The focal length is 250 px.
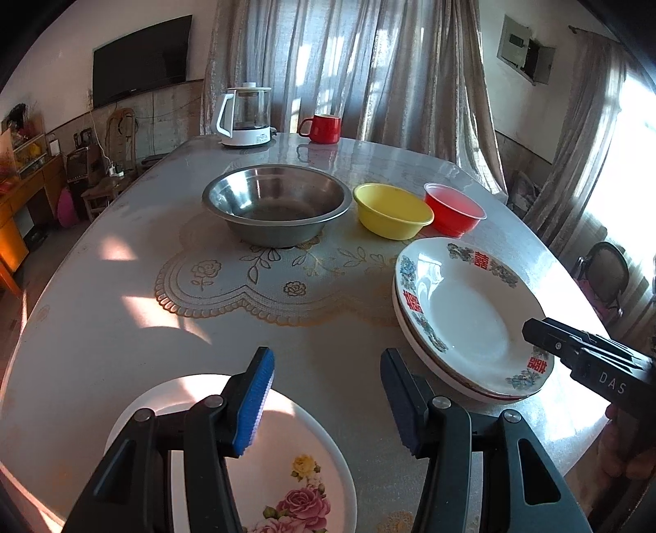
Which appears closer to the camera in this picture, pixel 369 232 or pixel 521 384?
pixel 521 384

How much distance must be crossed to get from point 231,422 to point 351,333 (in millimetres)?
154

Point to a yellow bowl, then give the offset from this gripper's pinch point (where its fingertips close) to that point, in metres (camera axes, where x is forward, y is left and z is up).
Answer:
(391, 208), offset (0.235, -0.100, 0.154)

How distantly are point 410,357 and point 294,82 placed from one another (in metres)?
1.829

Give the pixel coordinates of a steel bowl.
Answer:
(274, 201)

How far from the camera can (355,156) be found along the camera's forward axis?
594 mm

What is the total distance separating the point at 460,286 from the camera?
26.0cm

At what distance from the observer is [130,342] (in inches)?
6.56

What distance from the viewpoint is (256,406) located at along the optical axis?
0.268ft

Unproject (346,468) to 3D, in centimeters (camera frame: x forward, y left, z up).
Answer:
(11.4, -1.2, -10.2)

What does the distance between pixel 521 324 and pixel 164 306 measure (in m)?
0.371

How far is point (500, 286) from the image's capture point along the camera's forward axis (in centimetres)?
25.1

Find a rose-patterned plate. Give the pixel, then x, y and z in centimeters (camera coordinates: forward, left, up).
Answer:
(287,472), at (12.1, 2.3, -11.2)

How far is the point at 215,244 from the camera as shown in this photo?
270 mm

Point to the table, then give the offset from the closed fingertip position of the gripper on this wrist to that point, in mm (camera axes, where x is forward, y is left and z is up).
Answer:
(123, 311), offset (55, 196, 11)

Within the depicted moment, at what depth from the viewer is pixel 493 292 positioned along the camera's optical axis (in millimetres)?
252

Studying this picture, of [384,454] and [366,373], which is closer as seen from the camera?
[384,454]

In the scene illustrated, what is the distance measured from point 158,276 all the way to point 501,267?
15.62 inches

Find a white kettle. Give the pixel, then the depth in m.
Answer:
[246,115], 0.500 m

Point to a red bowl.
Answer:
(452, 207)

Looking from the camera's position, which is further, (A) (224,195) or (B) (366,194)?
(B) (366,194)

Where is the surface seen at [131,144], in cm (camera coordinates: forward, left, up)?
(133.9, 158.2, 115.3)

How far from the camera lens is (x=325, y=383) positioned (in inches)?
6.98
